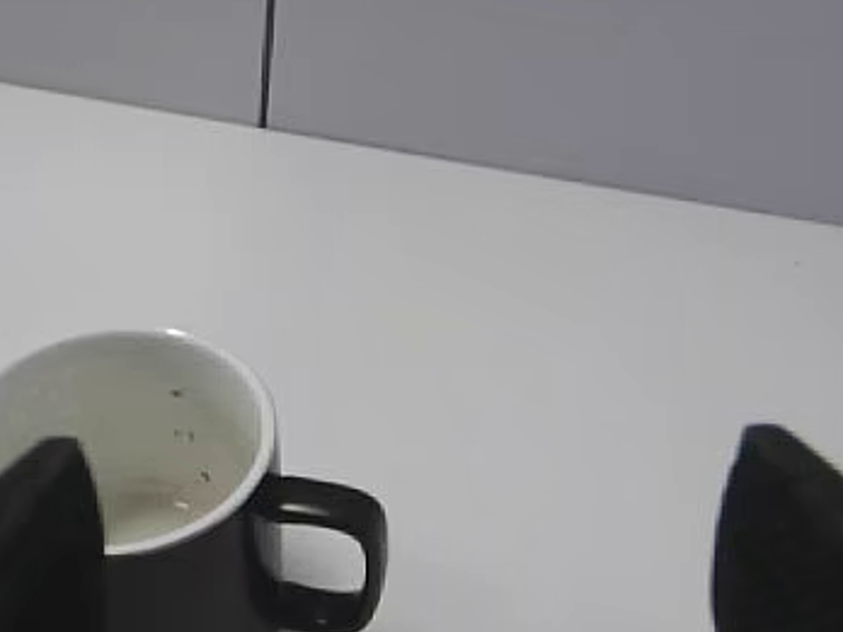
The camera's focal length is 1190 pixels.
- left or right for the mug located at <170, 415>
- To line up with the mug located at <170, 415>, the gripper must shift left.
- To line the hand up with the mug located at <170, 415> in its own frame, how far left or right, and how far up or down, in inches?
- To line the gripper up with the mug located at <170, 415> in its own frame, it should move 2.7 in to the left and 4.0 in down.
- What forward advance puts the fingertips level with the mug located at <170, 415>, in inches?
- The approach-axis offset between the TCP and the mug located at <170, 415> is 7.8 in.
